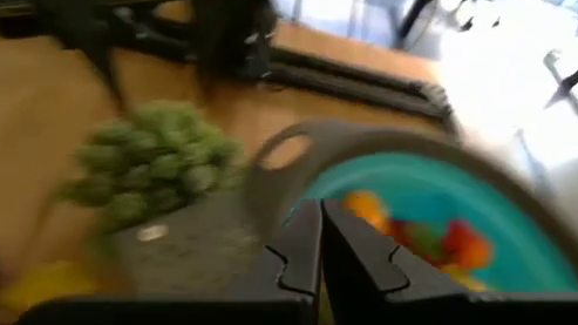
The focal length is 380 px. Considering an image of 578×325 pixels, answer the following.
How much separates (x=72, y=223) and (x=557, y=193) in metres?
2.34

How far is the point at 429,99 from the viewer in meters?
0.64

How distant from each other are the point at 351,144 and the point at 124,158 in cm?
16.3

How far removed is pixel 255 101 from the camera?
1.780ft

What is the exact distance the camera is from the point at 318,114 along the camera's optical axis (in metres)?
0.56

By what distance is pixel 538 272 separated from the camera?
0.23 meters

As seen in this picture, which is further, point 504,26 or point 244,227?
point 504,26

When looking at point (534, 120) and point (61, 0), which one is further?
point (534, 120)

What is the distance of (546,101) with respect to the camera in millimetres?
2631

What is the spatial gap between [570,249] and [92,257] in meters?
0.37

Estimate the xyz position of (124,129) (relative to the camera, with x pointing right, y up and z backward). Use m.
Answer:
(-0.127, 0.026, -0.291)

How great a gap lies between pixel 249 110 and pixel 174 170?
10.59 inches

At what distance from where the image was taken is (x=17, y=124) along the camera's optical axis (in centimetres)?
41.8

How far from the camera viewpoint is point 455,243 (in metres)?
0.24

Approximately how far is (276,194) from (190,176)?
108 millimetres

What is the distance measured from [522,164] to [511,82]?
848 millimetres

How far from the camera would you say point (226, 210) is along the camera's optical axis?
261 mm

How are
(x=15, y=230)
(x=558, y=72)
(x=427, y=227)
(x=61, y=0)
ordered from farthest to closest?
(x=558, y=72)
(x=15, y=230)
(x=427, y=227)
(x=61, y=0)

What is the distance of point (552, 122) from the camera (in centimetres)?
248.9

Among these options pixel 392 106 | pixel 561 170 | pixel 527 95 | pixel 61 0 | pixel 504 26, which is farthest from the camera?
pixel 504 26

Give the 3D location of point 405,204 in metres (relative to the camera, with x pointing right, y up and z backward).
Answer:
(0.077, -0.028, -0.255)

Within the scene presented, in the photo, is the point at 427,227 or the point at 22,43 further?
the point at 22,43

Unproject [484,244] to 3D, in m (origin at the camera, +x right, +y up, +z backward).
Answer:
(0.125, -0.052, -0.244)
